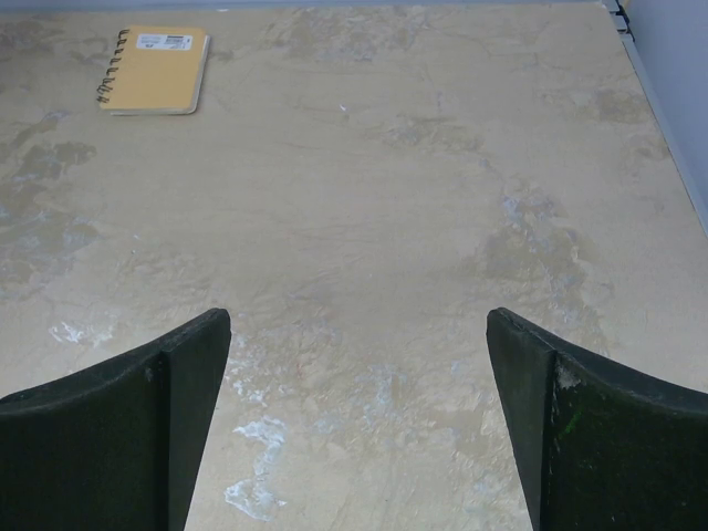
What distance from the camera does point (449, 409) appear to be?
28.7 centimetres

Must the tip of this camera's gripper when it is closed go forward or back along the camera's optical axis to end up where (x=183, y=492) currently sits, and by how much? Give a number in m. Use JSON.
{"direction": "back", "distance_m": 0.039}

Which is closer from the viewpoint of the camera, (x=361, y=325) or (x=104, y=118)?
(x=361, y=325)

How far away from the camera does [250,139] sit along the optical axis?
37.7cm

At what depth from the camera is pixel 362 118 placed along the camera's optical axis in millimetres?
389

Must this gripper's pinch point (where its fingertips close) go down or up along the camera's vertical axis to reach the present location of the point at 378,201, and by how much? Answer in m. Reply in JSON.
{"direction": "up", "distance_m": 0.072}

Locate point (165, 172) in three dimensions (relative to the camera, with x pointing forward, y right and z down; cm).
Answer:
(36.2, -16.5, -8.3)

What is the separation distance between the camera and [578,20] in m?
0.450

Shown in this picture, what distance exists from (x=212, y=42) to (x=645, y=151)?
0.419 metres

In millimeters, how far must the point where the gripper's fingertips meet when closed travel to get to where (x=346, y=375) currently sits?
156

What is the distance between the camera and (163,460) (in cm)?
10.0

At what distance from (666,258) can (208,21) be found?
47.8 centimetres

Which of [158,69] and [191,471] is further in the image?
[158,69]

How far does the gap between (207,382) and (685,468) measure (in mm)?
114

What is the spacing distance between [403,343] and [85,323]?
22.7 cm

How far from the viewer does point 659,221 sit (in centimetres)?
34.9

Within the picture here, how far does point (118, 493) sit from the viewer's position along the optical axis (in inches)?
3.23

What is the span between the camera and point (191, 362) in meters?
0.117

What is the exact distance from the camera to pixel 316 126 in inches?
15.13

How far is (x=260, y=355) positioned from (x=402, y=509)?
13.4 centimetres

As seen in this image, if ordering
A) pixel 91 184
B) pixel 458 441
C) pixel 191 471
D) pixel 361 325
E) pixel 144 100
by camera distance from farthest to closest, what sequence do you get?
pixel 144 100 > pixel 91 184 > pixel 361 325 > pixel 458 441 > pixel 191 471

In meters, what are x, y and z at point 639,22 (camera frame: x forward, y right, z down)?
(0.470, 0.305, -0.272)

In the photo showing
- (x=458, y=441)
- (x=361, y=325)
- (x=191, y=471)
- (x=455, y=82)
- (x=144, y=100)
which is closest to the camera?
(x=191, y=471)

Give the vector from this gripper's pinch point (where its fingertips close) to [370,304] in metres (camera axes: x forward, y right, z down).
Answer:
(0.167, 0.007, 0.008)

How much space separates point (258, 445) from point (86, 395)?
22.0 cm

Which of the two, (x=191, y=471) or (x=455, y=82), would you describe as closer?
(x=191, y=471)

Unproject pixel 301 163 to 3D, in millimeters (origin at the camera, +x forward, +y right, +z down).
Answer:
(368, -51, -92)
